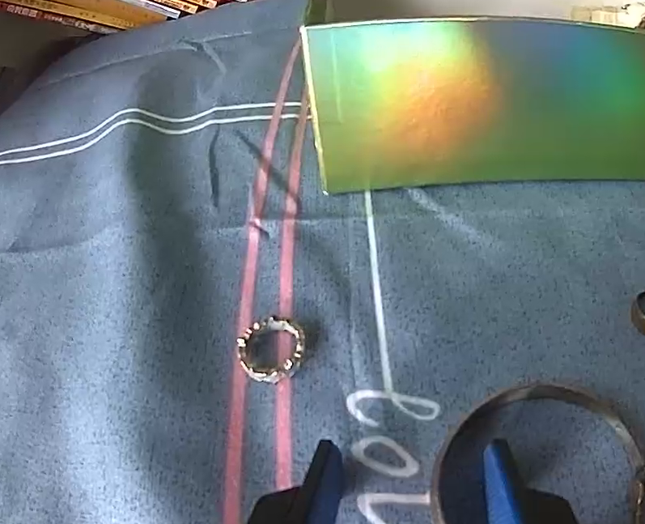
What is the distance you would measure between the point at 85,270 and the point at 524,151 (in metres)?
0.186

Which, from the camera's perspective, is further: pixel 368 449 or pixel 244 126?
pixel 244 126

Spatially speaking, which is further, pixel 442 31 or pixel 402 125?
pixel 402 125

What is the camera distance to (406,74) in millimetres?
161

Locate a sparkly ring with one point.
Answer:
(270, 349)

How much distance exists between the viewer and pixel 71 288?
0.191 m

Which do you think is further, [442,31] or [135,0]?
[135,0]

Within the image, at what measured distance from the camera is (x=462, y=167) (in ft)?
0.623

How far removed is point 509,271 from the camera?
0.536 ft

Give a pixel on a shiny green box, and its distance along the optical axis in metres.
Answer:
(572,104), 0.164 metres

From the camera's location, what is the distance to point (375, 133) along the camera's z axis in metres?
0.180

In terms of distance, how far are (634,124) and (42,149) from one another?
1.107 ft

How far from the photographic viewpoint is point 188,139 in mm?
256

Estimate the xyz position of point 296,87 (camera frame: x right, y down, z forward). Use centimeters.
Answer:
(-1.7, -10.1, 27.7)

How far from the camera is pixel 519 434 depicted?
0.123m

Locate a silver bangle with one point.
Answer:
(629, 445)

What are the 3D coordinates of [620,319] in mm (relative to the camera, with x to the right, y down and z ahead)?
(98, 17, 143)

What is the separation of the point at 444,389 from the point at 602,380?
4.9 centimetres

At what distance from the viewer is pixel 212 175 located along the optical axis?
22.9 centimetres

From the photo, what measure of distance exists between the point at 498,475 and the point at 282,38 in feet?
1.072
